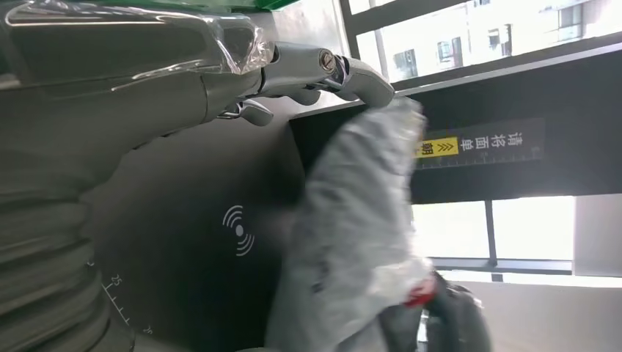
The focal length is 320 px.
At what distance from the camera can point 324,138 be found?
443 mm

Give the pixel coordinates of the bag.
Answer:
[360,242]

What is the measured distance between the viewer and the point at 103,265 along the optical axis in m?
0.208
